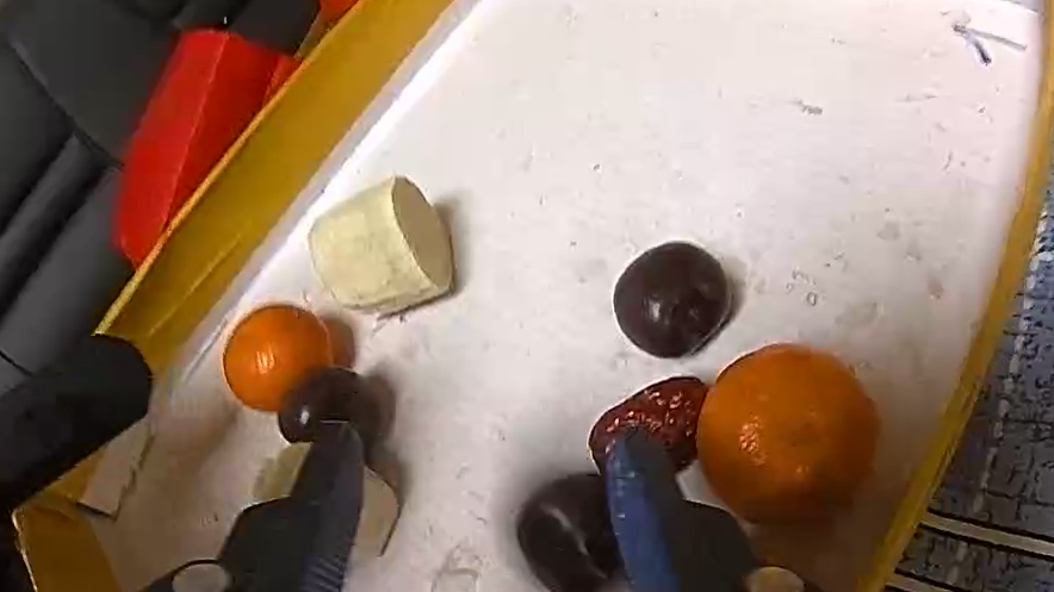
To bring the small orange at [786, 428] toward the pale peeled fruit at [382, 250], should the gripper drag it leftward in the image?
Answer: Yes
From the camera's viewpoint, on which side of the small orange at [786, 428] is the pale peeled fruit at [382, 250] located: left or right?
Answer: Left
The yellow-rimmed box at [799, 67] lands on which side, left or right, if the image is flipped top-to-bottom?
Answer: Right
